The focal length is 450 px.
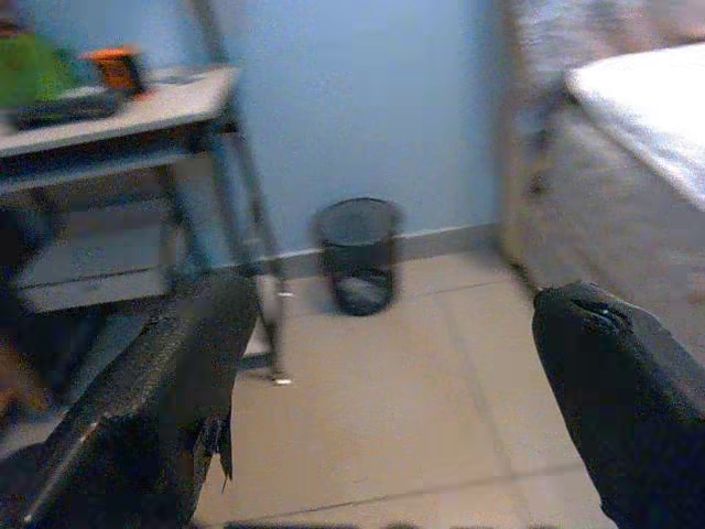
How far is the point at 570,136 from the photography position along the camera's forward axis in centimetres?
92.1

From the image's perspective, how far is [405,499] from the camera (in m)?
0.84

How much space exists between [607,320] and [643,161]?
2.598 ft

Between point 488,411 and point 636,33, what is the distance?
33.27 inches

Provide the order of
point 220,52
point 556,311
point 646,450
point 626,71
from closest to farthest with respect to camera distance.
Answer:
point 646,450 → point 556,311 → point 626,71 → point 220,52

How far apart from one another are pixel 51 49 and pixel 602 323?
1.18m

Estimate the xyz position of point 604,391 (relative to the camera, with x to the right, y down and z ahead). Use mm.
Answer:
(41, 21, 74)

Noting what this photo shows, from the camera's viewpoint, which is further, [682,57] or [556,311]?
[682,57]

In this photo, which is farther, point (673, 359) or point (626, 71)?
point (626, 71)

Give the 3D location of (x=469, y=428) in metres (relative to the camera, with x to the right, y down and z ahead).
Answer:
(0.235, 0.335, 0.934)

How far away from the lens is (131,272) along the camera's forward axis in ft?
3.27

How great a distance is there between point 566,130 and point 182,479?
1030 mm

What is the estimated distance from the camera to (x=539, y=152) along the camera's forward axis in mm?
1054

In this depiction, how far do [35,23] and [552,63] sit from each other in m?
1.11

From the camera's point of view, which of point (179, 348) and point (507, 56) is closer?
point (179, 348)

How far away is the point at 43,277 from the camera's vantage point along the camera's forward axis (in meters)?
1.01

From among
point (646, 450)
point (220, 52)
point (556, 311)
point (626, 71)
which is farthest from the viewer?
point (220, 52)

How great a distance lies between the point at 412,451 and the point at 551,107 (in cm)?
78.1

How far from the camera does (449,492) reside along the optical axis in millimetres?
845

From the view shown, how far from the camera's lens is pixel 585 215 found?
0.90 meters

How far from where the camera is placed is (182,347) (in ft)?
0.22

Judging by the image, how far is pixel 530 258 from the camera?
1.20 metres

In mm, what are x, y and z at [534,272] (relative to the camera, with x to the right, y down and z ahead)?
(467, 17, 1180)
